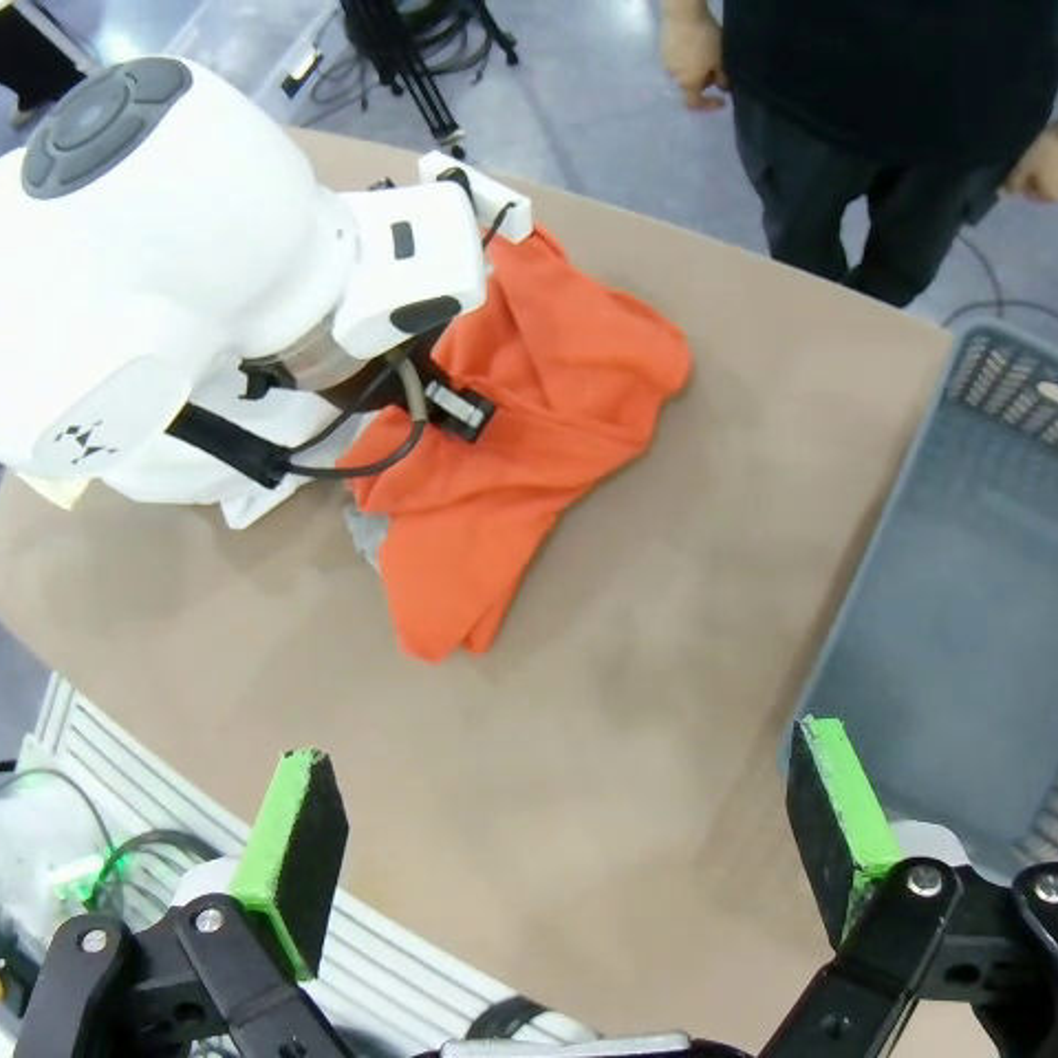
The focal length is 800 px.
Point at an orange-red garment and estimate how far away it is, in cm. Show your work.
Location: (514, 430)
Endpoints: (395, 628), (603, 285)
Apparent size = sqrt((603 - 395)^2 + (628 - 285)^2) = 401 px
Actual size: about 27.9 cm
Depth = focal length * actual size / apparent size = 800 * 27.9 / 401 = 55.7 cm
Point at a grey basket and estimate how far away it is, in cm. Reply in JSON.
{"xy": [1041, 620], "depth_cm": 52.1}
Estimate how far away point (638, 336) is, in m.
0.535
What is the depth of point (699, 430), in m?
0.583
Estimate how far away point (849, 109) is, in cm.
63.3
